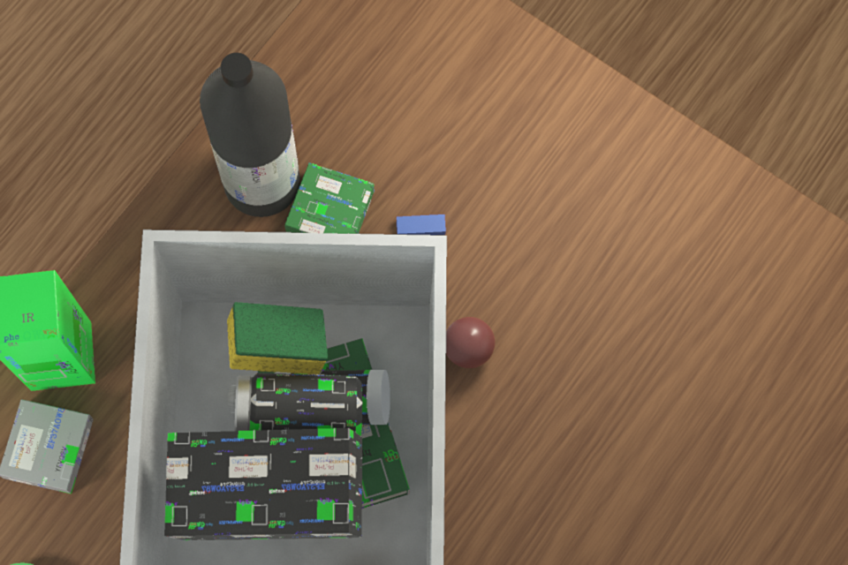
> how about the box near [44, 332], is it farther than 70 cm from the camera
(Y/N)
Y
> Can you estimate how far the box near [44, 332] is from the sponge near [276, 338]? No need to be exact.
around 23 cm
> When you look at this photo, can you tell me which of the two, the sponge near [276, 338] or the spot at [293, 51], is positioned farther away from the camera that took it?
the spot at [293, 51]
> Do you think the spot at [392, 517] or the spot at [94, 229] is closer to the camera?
the spot at [392, 517]
